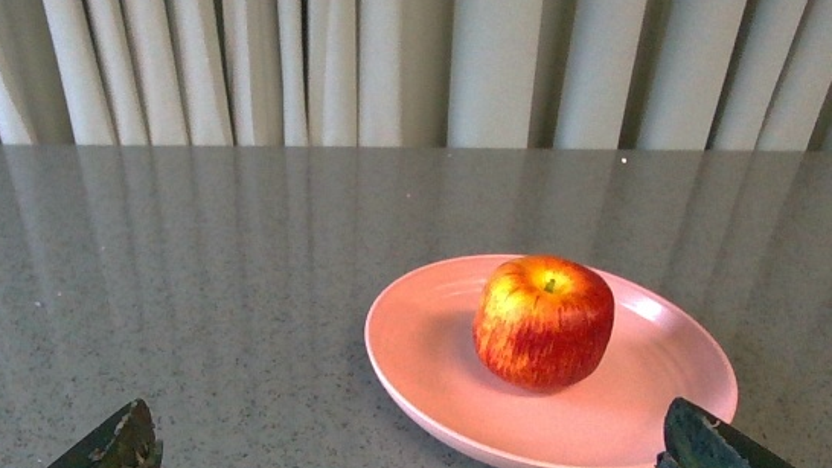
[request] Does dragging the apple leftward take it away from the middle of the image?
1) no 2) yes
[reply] 1) no
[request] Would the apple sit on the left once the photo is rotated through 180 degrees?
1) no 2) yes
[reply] 2) yes
